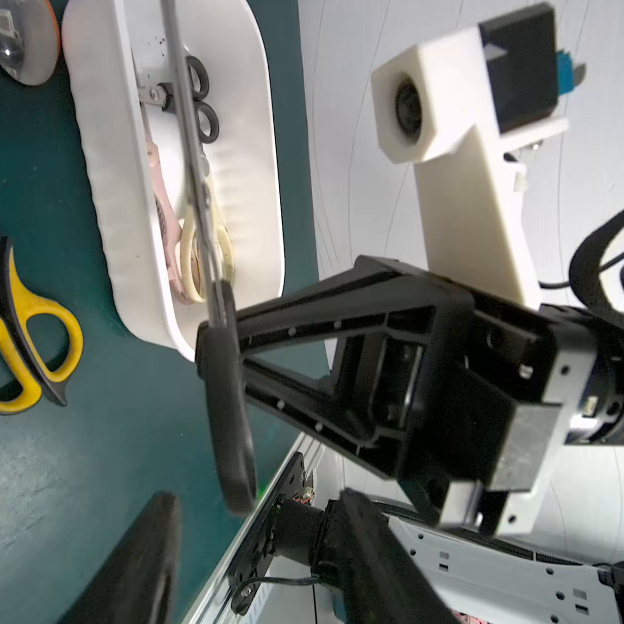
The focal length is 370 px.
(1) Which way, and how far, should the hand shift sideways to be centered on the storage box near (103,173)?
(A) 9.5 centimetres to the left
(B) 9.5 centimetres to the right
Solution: A
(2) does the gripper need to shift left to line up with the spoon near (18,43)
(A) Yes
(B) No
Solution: A
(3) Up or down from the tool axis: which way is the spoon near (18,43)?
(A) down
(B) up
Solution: B
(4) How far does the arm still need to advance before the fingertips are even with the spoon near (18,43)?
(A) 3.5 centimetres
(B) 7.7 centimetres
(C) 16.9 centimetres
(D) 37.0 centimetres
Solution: C
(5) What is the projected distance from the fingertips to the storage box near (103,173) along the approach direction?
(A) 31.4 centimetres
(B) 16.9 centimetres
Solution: B
